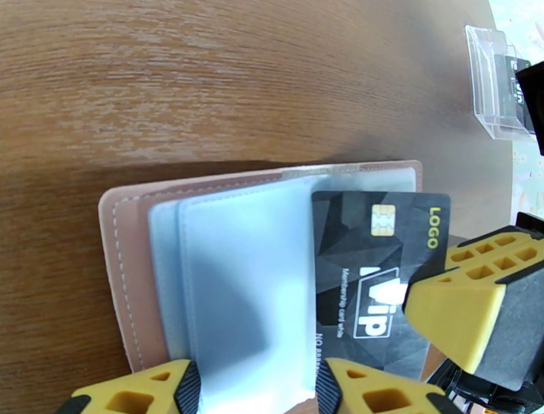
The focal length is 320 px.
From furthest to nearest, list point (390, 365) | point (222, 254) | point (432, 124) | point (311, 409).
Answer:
point (432, 124) > point (311, 409) > point (390, 365) > point (222, 254)

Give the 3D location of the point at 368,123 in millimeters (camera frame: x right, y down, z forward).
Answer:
(44, -38, 136)

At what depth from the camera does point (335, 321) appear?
113mm

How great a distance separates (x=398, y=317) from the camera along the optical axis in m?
0.109

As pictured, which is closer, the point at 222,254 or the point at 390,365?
the point at 222,254

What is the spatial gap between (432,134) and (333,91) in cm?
9.8

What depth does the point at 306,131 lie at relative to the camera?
0.373 feet

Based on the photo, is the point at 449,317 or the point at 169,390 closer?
the point at 169,390

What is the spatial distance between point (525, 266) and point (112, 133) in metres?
0.137

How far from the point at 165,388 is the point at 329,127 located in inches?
4.16

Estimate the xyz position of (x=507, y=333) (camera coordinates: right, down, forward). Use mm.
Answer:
(80, 42, 77)

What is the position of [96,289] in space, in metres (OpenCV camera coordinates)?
(-0.047, 0.022, 0.074)

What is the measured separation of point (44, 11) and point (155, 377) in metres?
0.106

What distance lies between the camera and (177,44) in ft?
0.267

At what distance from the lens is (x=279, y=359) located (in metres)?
0.108

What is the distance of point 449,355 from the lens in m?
0.090

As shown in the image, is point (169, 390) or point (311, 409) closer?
point (169, 390)

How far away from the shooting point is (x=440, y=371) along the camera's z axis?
0.894 ft

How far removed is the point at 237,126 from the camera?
9.6 cm

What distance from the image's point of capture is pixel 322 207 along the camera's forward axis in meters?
0.109

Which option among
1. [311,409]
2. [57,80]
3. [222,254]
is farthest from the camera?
[311,409]

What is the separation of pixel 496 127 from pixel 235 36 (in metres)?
0.302

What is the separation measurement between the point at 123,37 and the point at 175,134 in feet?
0.108
